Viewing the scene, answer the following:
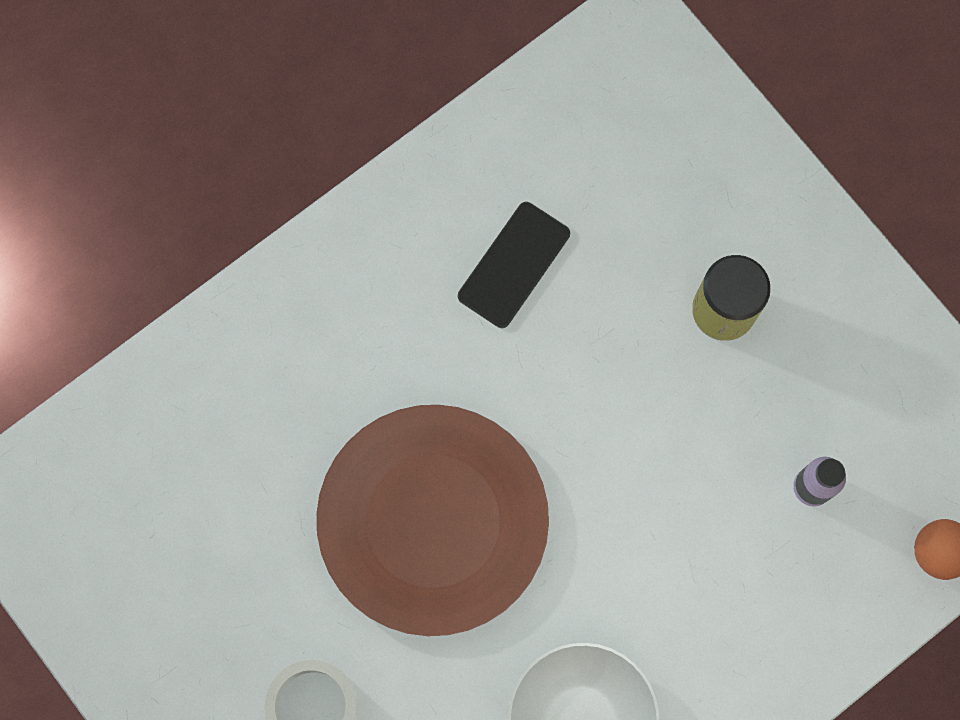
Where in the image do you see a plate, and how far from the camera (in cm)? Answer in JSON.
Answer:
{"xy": [432, 520], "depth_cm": 207.8}

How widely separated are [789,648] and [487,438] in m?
0.41

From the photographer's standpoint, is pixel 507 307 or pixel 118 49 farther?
pixel 118 49

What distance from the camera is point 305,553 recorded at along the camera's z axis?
2.07 m

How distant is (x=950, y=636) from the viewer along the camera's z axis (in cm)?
291.1

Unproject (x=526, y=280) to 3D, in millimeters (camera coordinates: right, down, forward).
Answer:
(53, -91, 2132)

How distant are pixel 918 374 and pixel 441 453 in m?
0.55

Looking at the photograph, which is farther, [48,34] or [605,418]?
[48,34]

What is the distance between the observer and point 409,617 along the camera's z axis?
2.04 meters

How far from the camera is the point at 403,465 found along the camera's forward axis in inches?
82.31

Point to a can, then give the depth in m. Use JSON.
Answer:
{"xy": [731, 297], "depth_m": 2.025}

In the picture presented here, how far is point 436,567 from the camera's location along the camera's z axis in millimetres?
2067

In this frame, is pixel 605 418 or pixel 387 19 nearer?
pixel 605 418

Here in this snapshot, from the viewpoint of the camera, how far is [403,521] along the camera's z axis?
207.8 cm

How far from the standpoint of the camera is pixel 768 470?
6.878ft

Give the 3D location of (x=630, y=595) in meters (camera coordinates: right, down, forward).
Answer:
(0.168, 0.262, 2.066)

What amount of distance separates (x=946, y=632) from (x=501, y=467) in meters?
1.13

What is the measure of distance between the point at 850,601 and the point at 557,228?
1.760ft

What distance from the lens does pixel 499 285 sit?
2.13m
